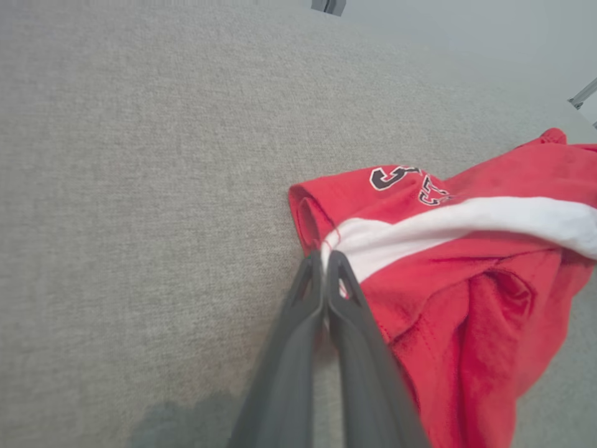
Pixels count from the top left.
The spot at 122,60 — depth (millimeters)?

170mm

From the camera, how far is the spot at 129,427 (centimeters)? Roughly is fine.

9cm

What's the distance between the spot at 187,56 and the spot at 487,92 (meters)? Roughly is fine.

0.31m

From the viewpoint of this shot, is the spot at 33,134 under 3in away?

No

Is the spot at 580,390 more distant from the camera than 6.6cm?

Yes

